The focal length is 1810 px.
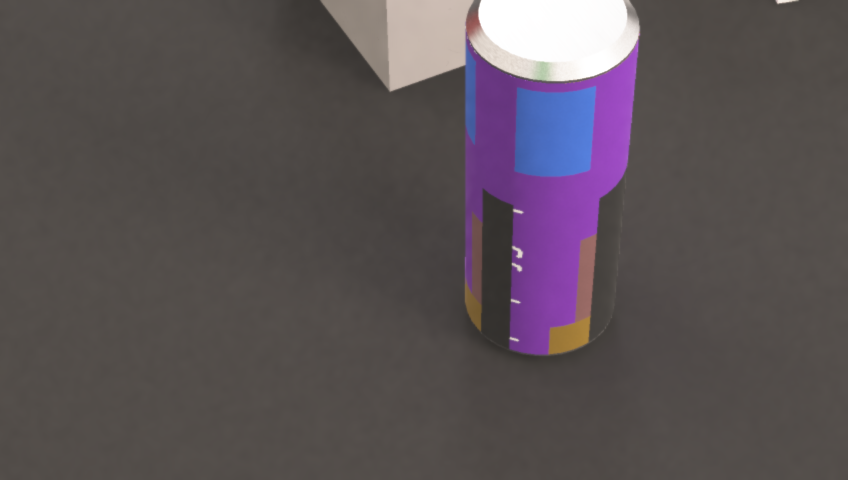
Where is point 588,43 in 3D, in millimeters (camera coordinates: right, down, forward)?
(49, -59, 540)

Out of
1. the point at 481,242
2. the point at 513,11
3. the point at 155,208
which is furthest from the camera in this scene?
the point at 155,208

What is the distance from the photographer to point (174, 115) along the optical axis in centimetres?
72.0

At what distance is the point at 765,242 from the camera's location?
0.667m

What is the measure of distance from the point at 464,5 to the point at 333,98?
6.4cm

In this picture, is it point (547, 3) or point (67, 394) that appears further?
point (67, 394)

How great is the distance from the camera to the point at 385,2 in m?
0.696

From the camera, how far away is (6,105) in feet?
2.382

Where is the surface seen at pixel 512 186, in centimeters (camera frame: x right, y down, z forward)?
(2.8, -1.7, 57.0)

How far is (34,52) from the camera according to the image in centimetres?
74.8

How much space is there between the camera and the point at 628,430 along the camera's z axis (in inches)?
23.94

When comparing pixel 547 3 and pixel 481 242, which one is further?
pixel 481 242

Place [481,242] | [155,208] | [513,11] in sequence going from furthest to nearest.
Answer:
[155,208] > [481,242] > [513,11]

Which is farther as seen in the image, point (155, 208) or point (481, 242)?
point (155, 208)

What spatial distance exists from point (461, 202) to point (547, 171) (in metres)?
0.125

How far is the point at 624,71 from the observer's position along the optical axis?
1.791ft

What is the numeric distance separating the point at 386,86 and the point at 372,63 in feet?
0.042

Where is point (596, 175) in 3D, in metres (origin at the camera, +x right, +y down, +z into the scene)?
(0.054, -0.020, 0.569)

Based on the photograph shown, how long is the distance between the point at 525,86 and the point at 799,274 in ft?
0.553

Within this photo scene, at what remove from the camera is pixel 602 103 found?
0.547m

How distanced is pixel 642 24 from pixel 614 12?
8.21 inches

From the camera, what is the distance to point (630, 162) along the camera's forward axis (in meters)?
0.698

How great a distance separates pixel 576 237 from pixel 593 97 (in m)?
0.060
